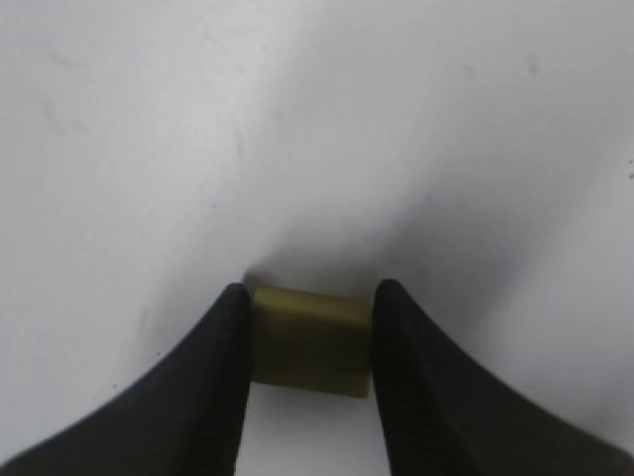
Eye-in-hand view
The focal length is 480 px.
viewer distance to the spot at pixel 358,172 - 102 millimeters.
distance between the small olive-yellow eraser located at 312,342 and the spot at pixel 188,262 - 33 millimeters.
estimated depth of the spot at pixel 263,38 - 95 millimeters.
